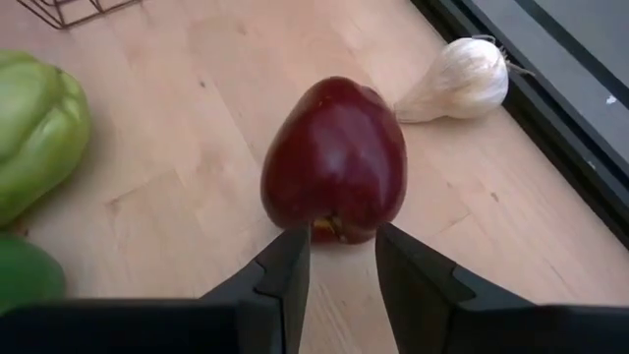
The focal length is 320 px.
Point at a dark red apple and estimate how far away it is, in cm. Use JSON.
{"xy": [334, 159], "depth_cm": 13.4}
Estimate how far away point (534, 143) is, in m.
0.20
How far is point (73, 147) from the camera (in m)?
0.17
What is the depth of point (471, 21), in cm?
21.6
